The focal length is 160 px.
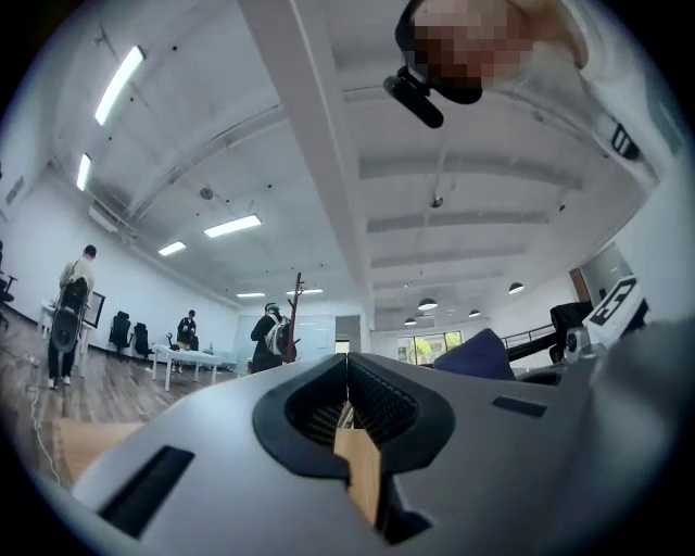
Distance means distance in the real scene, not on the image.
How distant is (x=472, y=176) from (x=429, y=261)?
2.702m

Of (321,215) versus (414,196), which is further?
(321,215)

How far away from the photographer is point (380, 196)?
2.889m

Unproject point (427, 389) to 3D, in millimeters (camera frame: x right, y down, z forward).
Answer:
(35, 49, 58)

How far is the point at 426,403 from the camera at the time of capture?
0.051 meters

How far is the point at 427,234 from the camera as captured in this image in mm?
3752

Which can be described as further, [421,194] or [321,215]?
[321,215]

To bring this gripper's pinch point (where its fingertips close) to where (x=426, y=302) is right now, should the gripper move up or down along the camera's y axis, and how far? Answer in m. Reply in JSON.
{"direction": "down", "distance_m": 0.664}

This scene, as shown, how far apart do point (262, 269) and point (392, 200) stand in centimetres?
444.7

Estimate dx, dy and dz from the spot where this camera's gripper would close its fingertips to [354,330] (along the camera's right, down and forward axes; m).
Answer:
(0.270, 1.725, 5.039)

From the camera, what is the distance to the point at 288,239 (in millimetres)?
3935

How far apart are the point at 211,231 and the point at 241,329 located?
4.411 meters

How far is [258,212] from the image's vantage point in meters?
3.092

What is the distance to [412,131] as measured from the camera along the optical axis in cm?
180.8

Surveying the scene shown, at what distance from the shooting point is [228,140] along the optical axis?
1582 millimetres

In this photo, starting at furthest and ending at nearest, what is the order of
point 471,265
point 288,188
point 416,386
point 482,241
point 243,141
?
point 471,265
point 482,241
point 288,188
point 243,141
point 416,386

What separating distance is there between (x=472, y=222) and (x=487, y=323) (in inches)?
188.29

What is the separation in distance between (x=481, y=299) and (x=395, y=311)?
3.842 m

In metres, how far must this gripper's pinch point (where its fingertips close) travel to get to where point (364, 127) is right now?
2.688

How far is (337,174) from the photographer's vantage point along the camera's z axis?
0.999m

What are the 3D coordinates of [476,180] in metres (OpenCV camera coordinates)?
(2.469, -1.804, 2.381)

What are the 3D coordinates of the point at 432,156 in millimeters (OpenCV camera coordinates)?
(1398, -1918, 2131)

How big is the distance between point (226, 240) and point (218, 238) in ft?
0.684

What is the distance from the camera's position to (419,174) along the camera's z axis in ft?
7.695

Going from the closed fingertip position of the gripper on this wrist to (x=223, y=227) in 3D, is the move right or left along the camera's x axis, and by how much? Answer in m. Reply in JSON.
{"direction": "left", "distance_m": 2.002}

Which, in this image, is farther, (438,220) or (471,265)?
(471,265)

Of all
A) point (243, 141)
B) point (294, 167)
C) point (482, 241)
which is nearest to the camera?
point (243, 141)
